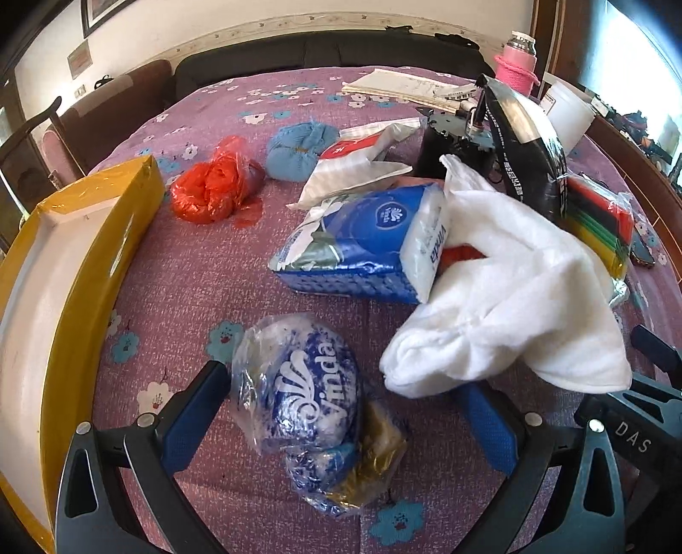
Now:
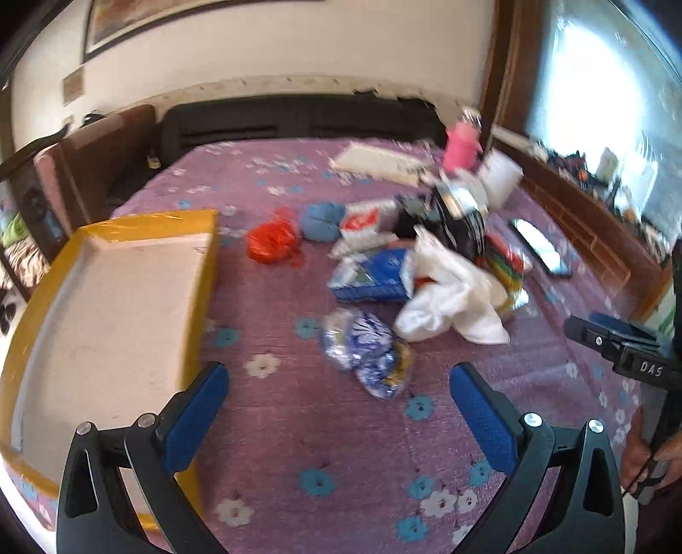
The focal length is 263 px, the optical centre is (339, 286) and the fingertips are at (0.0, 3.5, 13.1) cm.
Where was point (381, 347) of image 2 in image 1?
[322, 437]
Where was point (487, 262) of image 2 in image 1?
[571, 225]
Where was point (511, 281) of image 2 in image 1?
[615, 259]
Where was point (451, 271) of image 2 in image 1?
[514, 233]
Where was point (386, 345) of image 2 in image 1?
[334, 434]
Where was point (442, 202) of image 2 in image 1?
[501, 112]
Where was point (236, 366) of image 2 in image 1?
[126, 394]
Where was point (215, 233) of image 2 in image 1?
[139, 189]
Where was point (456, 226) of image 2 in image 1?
[522, 155]
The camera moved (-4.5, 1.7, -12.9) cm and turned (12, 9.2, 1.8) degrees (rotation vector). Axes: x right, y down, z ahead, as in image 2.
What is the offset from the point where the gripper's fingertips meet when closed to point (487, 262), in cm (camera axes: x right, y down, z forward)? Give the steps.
Match in image 1: (571, 225)
Lens distortion: too large to triangulate
Depth by eye ≈ 26.3 cm
Right of the camera ≈ 16.8 cm
Down from the camera ≈ -2.7 cm
From the fingertips = (right, down, depth) - fingertips = (16.8, -2.7, 26.3) - (0.0, 3.5, 13.1) = (16.8, -6.2, 13.2) cm
Between the fingers? no
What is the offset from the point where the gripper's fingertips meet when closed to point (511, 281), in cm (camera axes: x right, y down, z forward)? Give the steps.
Match in image 1: (615, 259)
Lens distortion: too large to triangulate
Depth by eye ≈ 23.8 cm
Right of the camera ≈ 18.4 cm
Down from the camera ≈ -0.6 cm
From the fingertips = (right, down, depth) - fingertips = (18.4, -0.6, 23.8) - (0.0, 3.5, 13.1) = (18.4, -4.1, 10.7) cm
Between the fingers? no
